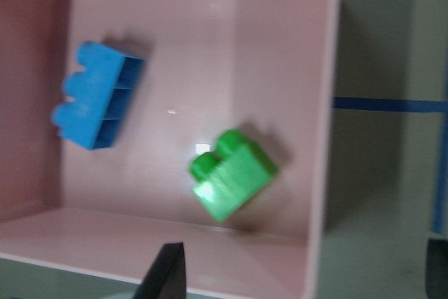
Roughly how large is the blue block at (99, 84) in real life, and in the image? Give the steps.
Real span ≈ 9.4 cm
Endpoints: (77, 143), (113, 49)
Apparent span = √((113 − 77)² + (143 − 49)²) = 101 px
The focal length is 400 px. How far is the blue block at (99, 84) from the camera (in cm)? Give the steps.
Depth = focal length × real span / apparent span = 400 × 9.4 / 101 = 37.2 cm
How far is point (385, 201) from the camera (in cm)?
33.2
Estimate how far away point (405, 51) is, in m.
0.323
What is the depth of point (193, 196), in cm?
37.7
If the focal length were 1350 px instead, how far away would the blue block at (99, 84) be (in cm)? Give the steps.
Depth = focal length × real span / apparent span = 1350 × 9.4 / 101 = 125.6 cm
